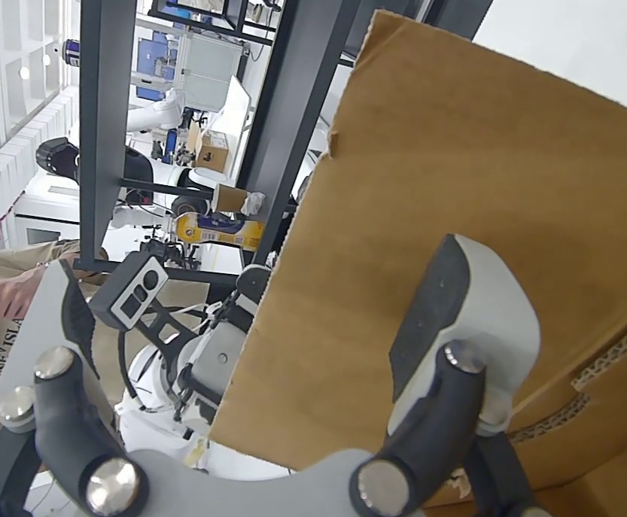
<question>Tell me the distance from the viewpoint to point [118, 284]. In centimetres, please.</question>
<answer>28.9</answer>
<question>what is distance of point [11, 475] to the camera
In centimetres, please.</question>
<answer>6.9</answer>
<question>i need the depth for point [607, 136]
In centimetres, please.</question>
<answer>9.3</answer>
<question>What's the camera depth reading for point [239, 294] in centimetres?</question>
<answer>30.0</answer>
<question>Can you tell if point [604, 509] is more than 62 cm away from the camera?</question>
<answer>Nope.</answer>
